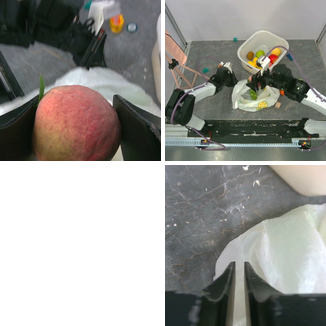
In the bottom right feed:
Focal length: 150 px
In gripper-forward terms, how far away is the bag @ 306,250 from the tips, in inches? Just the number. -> 0.4
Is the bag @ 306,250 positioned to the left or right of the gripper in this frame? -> right
